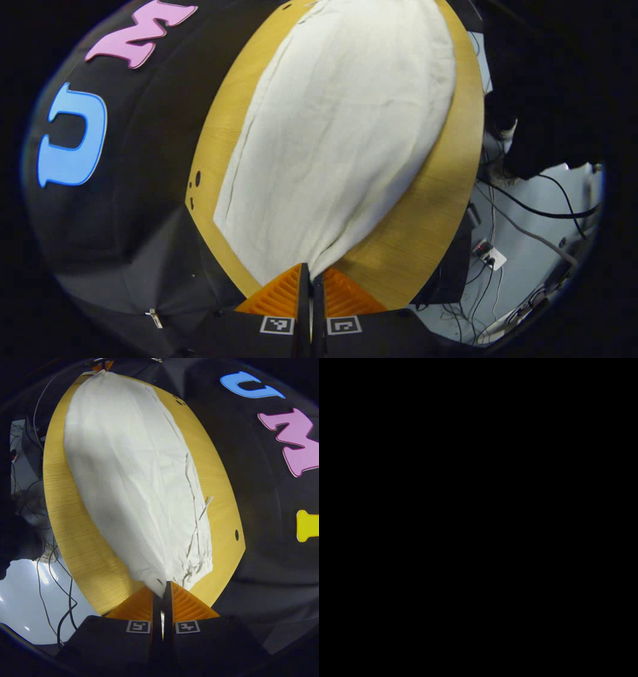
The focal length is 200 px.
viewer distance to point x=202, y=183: 493 millimeters
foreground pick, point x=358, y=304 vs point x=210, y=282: Point x=358, y=304
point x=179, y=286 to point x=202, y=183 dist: 483 millimeters
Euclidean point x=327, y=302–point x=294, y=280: 32 millimeters
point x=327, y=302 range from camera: 81 millimeters
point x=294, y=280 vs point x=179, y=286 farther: Point x=179, y=286
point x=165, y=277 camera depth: 455 millimeters
